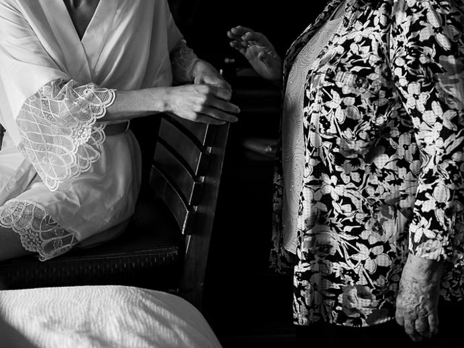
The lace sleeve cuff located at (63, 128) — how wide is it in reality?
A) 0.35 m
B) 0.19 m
B) 0.19 m
